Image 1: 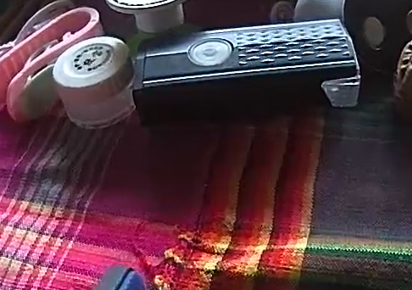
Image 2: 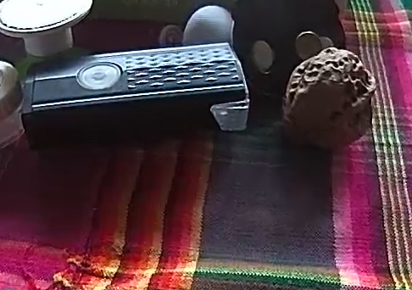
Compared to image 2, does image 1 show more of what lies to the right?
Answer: no
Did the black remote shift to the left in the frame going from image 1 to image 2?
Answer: yes
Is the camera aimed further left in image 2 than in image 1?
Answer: no
